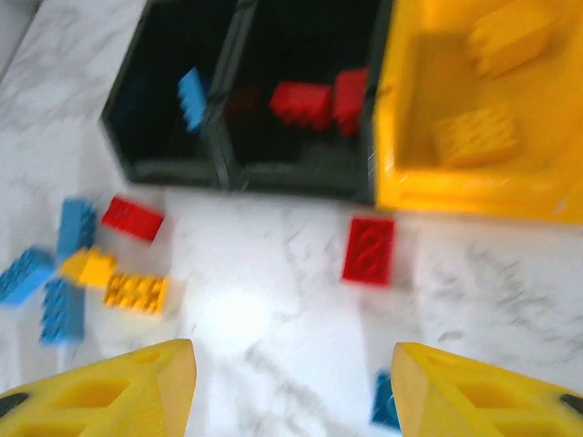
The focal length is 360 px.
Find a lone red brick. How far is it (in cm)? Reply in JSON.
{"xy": [368, 249], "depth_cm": 25.0}
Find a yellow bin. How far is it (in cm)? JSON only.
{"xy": [473, 197], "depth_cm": 21.7}
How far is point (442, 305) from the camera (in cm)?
24.2
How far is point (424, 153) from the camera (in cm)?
27.5
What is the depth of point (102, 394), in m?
0.072
